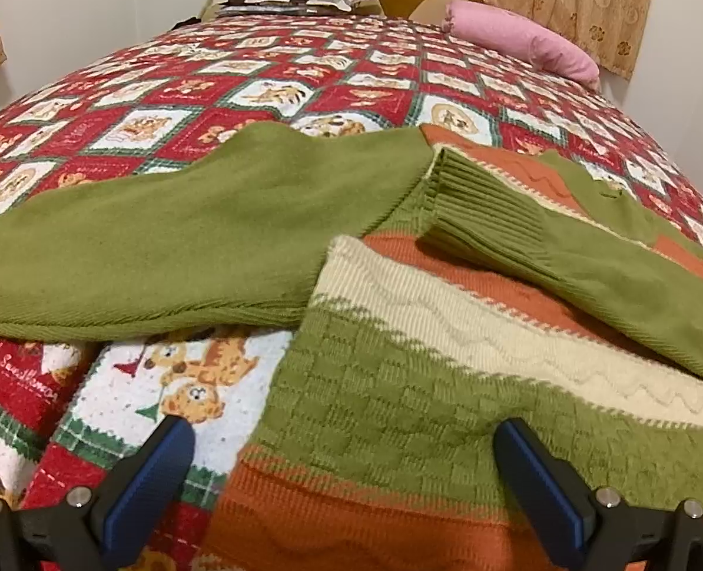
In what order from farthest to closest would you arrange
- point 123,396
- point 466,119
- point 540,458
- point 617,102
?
point 617,102
point 466,119
point 123,396
point 540,458

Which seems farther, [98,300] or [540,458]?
[98,300]

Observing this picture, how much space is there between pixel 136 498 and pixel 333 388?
60 millimetres

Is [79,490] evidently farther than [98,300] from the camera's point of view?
No

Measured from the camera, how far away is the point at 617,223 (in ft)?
0.762

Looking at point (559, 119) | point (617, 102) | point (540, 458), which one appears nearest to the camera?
point (540, 458)

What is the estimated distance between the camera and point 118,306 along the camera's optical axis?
0.398 ft

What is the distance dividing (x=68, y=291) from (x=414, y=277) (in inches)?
5.90

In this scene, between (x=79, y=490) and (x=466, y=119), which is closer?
(x=79, y=490)

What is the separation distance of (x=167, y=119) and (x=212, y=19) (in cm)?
116.7

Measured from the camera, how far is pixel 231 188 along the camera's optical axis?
0.590ft

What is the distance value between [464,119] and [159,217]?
0.293 m

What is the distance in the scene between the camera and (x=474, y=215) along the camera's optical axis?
0.575 ft

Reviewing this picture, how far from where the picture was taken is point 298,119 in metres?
0.280

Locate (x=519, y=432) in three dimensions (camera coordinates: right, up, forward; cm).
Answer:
(4.8, -4.1, 8.9)

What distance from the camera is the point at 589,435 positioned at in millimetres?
98

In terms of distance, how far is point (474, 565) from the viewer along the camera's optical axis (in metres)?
0.072

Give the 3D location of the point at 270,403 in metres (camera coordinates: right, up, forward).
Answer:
(-0.022, -0.031, 0.092)

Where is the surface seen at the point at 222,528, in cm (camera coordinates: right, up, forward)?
(-3.3, -6.1, 7.2)

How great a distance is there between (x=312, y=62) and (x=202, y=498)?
0.513 meters

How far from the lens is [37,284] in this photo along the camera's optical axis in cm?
12.8

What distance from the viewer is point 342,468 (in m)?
0.085

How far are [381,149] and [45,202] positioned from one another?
232 mm
